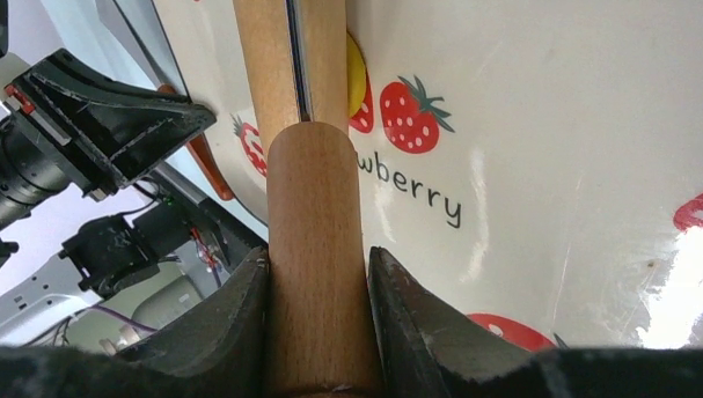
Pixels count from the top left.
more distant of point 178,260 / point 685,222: Point 178,260
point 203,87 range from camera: 0.354 m
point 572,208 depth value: 0.165 m
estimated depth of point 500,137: 0.172 m
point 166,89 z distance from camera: 0.426 m
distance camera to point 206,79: 0.341 m
